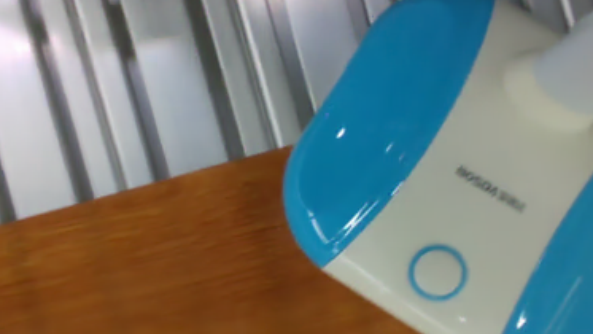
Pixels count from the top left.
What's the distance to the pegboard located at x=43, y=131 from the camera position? Not in the image.
Estimate the camera's range to point x=159, y=291. Around 0.337 meters.
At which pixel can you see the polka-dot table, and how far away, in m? Polka-dot table not visible.
I'd like the distance from the camera to point x=391, y=26. Around 0.324 meters.
